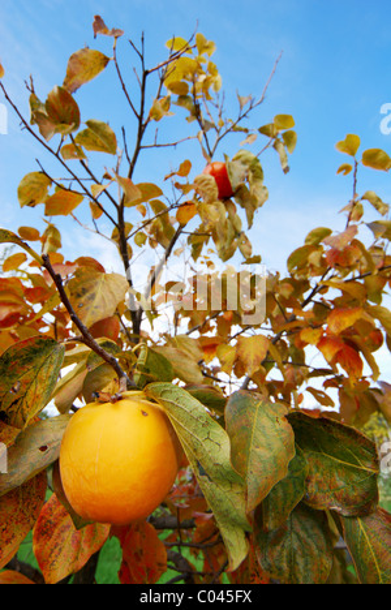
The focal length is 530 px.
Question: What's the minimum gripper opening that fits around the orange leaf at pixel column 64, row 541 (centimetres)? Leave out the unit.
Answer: 5.6

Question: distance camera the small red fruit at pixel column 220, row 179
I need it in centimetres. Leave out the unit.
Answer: 83.4

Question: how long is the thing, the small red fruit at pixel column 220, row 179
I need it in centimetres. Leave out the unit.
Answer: 6.3

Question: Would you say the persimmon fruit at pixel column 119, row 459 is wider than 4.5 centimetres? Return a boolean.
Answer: True

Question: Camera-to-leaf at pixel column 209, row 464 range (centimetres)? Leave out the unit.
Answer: 30.6

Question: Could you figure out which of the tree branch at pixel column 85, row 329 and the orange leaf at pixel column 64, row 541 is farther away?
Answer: orange leaf

